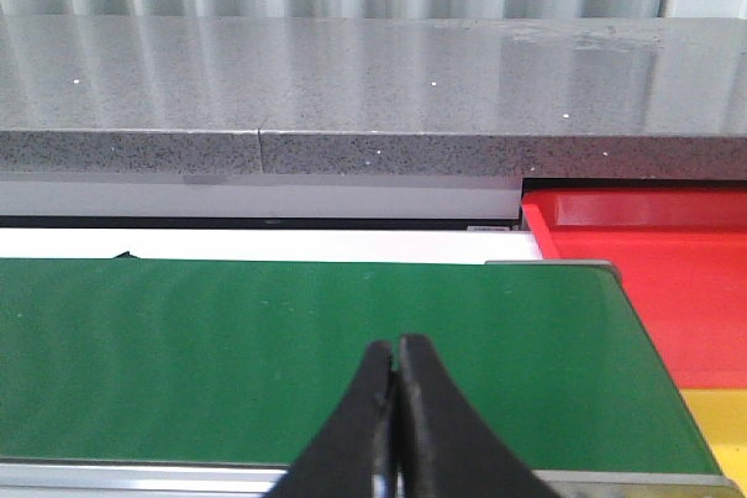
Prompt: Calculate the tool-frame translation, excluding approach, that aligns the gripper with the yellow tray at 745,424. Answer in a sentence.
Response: To line the gripper up with the yellow tray at 745,424 in its own frame, it should move 18.3 centimeters to the right and 14.5 centimeters down.

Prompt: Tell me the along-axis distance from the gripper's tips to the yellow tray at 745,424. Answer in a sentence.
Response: Measured along the approach axis, the fingertips are short of the yellow tray at 745,424 by 17.0 centimeters.

